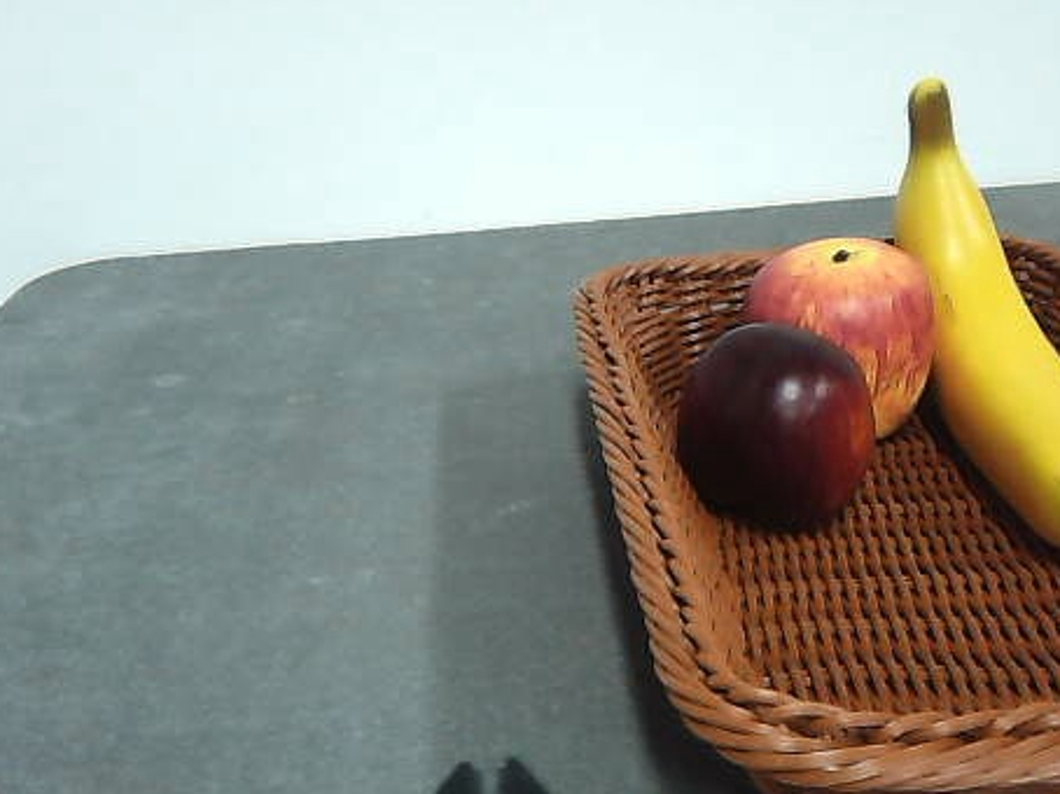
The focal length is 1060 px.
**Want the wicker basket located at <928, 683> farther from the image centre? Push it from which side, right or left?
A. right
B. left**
B. left

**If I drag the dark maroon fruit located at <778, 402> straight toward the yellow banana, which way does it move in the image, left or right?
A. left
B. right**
B. right

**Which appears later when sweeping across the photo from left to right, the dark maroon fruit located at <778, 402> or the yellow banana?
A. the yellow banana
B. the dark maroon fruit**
A. the yellow banana

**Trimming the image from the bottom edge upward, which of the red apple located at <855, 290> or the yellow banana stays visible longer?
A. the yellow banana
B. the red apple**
B. the red apple

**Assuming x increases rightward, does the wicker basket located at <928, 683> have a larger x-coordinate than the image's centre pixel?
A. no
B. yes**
B. yes

